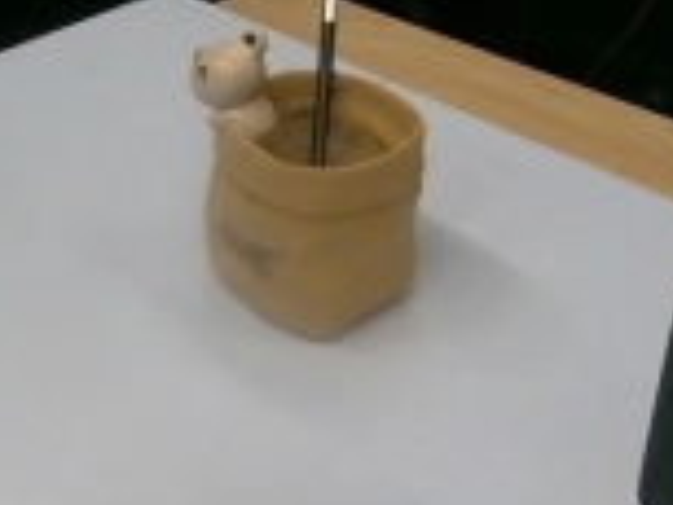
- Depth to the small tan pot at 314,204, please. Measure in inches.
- 12.9 in.
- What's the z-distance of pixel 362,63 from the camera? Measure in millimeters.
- 598 mm.
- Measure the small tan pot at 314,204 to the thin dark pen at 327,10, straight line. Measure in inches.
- 3.3 in.
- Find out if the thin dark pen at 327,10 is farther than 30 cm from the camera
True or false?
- True.
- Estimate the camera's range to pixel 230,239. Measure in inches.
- 14.2 in.
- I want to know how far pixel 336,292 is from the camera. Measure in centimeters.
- 35.1 cm.
